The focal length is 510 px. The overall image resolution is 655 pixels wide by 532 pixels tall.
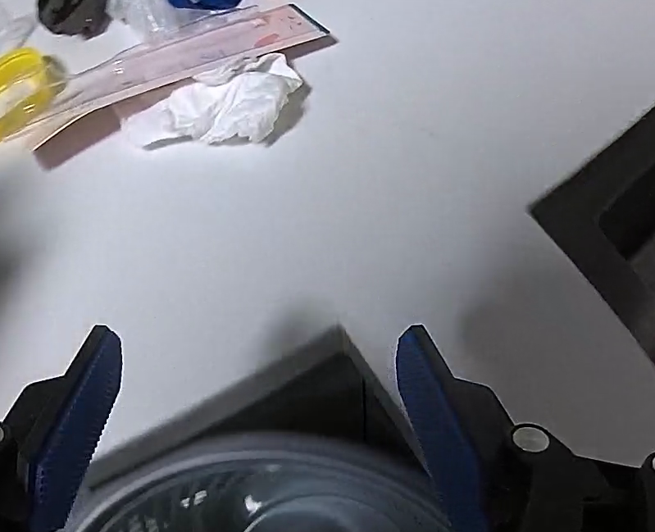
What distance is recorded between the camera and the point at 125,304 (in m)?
0.204

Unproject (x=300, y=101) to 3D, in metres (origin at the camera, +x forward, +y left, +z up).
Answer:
(0.248, 0.013, 0.084)

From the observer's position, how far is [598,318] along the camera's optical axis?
0.603 feet

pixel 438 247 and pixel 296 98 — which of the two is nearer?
pixel 438 247

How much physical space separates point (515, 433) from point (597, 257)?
14.4 cm

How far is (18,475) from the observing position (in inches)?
2.58

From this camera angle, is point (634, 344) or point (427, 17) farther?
point (427, 17)

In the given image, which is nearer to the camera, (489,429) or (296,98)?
(489,429)

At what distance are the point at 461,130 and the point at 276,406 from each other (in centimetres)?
15.2

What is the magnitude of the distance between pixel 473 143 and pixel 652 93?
4.94 inches

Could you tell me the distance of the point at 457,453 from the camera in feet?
0.275

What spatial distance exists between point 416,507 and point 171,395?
131mm

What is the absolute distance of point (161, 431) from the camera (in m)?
0.186

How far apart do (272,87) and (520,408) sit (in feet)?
0.592

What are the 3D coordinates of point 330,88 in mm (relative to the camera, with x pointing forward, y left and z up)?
(250, -3, 91)

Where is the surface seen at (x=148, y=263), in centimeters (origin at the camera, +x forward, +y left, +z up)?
(21.2, 7.8, 0.0)

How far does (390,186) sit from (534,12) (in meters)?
0.166

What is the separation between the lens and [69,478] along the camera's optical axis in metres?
0.077

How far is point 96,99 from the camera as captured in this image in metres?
0.240

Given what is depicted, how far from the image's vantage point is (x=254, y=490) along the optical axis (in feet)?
1.021

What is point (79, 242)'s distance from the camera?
221 millimetres

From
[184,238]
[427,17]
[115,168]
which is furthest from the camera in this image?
[427,17]

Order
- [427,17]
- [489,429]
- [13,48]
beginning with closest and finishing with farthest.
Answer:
[489,429] → [427,17] → [13,48]
